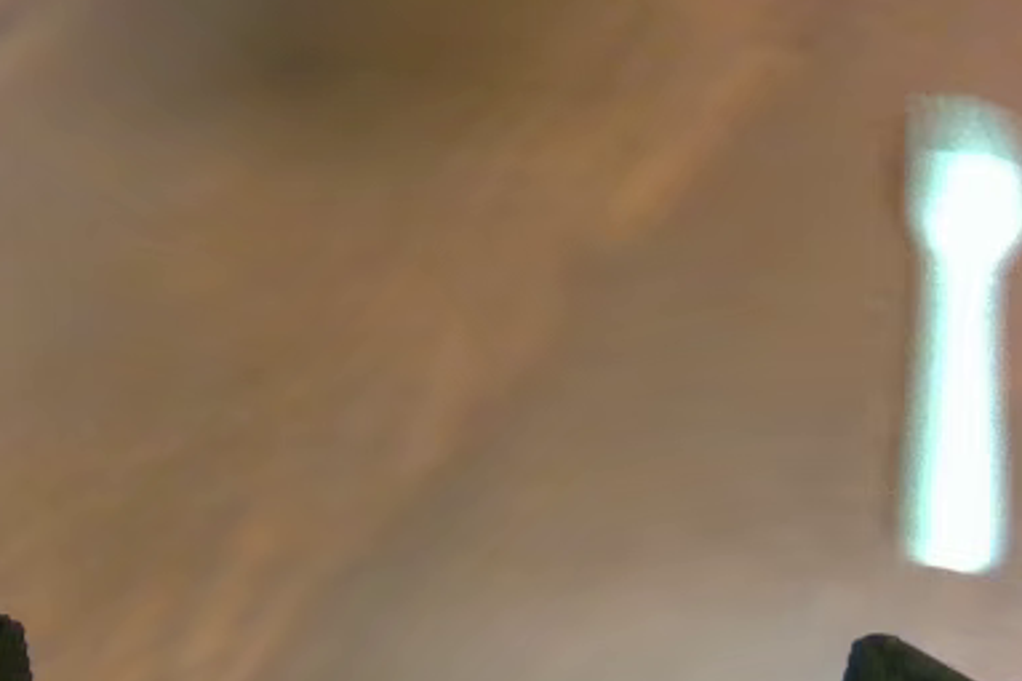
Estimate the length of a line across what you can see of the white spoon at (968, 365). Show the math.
True span ≈ 16.0 cm
Endpoints: (965, 572), (973, 100)
Span in pixels = √((973 − 965)² + (572 − 100)²) = 472 px
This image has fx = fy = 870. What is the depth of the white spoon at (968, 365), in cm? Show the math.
Distance from the camera = focal length × true span ÷ span in pixels = 870 × 16.0 ÷ 472 = 29.5 cm
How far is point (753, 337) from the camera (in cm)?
30.2
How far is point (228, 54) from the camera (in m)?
0.342
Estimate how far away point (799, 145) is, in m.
0.302
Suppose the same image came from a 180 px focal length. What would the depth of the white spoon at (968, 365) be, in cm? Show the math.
Distance from the camera = focal length × true span ÷ span in pixels = 180 × 16.0 ÷ 472 = 6.1 cm
